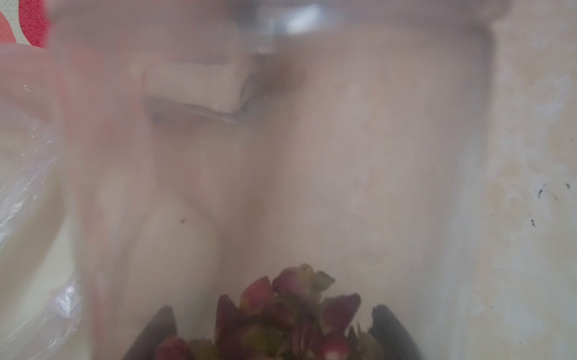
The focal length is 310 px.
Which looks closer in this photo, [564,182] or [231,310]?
[231,310]

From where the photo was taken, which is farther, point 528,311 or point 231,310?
point 528,311

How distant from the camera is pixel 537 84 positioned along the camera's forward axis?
11.20 inches

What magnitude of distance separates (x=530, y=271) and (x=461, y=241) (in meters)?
0.049

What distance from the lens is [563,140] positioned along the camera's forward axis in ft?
0.851

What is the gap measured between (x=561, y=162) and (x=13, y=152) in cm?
37.8

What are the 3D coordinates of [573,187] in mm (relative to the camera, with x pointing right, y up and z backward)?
(214, -4, -245)

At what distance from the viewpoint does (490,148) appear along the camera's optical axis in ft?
0.928

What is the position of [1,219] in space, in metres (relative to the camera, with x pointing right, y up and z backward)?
(-0.142, -0.018, -0.149)

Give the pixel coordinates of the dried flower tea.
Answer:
(288, 352)

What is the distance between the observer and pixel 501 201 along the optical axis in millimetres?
263

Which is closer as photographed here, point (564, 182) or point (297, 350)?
point (297, 350)

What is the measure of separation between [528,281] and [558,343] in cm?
3.6

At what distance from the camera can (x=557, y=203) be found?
0.246 m

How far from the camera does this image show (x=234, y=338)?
83 mm

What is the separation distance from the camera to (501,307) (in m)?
0.239

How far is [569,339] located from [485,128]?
16.2 cm

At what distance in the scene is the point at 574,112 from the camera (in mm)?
263
